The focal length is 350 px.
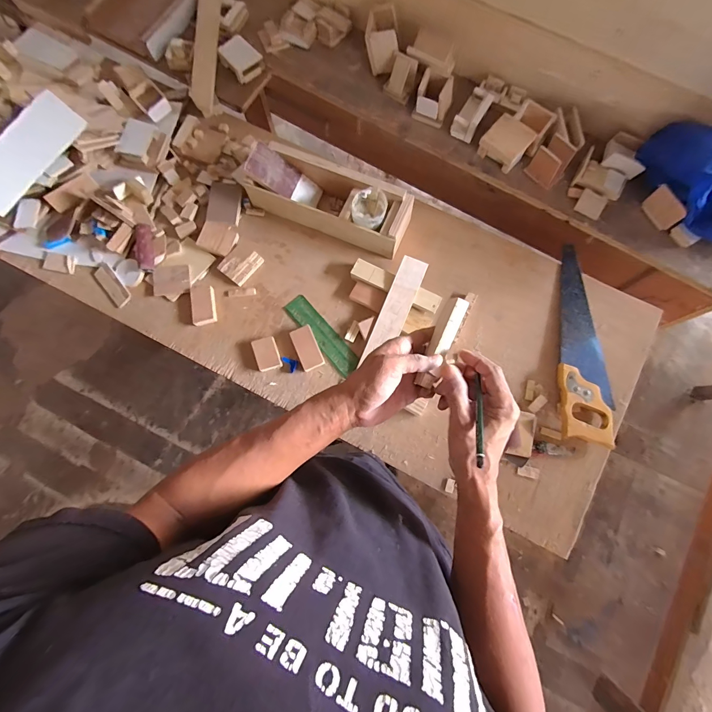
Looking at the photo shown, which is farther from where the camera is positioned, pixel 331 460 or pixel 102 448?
pixel 102 448

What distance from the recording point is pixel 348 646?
21.3 cm

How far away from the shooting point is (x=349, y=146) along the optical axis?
1.024 m

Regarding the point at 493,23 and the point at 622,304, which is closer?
the point at 622,304

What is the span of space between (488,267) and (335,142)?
23.64 inches

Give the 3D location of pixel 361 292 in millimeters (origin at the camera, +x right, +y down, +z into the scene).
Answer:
(14, -126, 708)

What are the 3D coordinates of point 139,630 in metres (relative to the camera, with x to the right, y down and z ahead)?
(-0.108, 0.138, 0.177)

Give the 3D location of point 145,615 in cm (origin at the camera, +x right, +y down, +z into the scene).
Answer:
(-10.9, 13.5, 18.4)

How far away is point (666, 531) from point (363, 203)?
1.684 meters

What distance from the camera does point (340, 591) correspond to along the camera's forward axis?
0.835 ft

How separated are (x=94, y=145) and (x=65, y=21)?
43.8 cm

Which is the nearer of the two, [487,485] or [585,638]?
[487,485]

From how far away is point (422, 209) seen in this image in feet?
2.490

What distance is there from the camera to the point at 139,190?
2.423 ft

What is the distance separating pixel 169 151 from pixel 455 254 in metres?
0.646

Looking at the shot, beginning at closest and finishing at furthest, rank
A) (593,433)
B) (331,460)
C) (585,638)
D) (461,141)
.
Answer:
1. (331,460)
2. (593,433)
3. (461,141)
4. (585,638)

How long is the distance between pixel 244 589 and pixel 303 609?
0.135ft

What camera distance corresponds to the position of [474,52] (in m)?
0.907

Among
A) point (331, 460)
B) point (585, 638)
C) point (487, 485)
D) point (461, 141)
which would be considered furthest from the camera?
point (585, 638)

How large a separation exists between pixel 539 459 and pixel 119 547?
639 millimetres

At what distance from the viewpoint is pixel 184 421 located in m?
1.446

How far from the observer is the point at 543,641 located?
1.212 meters

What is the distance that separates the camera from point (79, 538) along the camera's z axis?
0.895 feet
